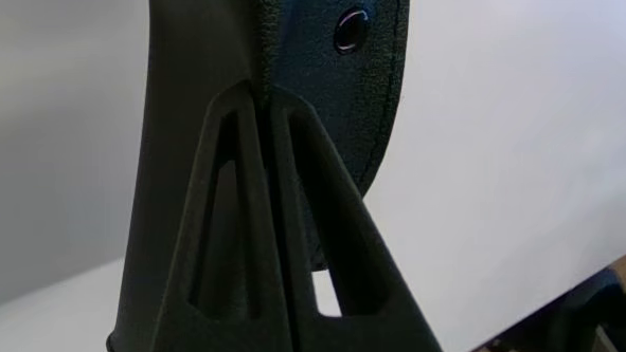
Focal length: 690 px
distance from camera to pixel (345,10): 0.12 meters.
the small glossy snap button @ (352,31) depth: 0.13 meters.
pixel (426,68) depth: 0.31 meters.
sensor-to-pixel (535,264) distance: 0.42 meters.
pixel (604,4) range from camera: 0.38 meters.
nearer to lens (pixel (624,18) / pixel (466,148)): Pixel (466,148).
